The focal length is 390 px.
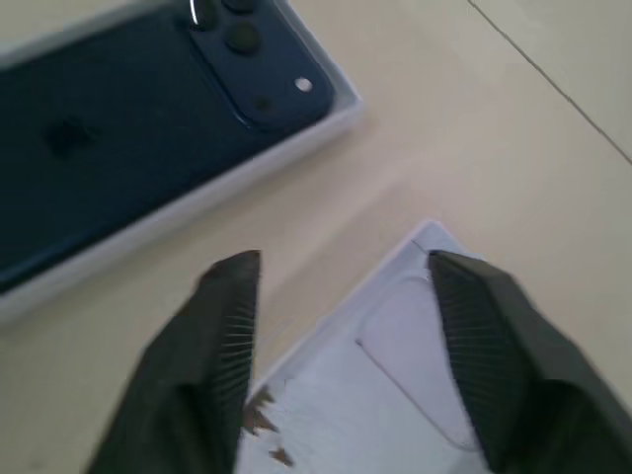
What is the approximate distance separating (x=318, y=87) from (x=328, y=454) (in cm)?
15.0

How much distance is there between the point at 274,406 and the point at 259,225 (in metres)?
0.074

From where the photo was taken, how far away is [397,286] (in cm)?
17.0

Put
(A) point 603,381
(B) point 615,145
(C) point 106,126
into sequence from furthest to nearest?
1. (B) point 615,145
2. (C) point 106,126
3. (A) point 603,381

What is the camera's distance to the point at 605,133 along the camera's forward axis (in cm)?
21.6

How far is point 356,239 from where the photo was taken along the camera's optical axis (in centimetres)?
17.6

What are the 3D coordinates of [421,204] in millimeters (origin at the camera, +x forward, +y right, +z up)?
(185, 52, 15)

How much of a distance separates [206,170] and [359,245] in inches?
2.87

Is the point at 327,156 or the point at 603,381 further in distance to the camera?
the point at 327,156

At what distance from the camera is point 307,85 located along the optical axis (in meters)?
0.169

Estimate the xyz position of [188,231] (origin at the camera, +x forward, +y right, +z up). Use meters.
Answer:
(0.166, -0.052, 0.002)

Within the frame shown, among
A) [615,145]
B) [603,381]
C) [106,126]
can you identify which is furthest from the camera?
[615,145]

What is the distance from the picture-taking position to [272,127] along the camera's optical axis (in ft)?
0.533

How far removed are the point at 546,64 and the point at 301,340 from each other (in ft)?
0.688

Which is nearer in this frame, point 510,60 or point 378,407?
point 378,407

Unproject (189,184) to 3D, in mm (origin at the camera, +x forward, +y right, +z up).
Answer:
(151, -47, 20)

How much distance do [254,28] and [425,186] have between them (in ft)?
0.349

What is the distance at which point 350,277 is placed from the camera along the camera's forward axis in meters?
0.170

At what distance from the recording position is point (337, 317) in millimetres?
163

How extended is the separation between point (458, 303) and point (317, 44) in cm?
15.1

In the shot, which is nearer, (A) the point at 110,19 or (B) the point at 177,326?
(B) the point at 177,326

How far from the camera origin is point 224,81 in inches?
6.41

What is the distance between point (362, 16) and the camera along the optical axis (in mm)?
212
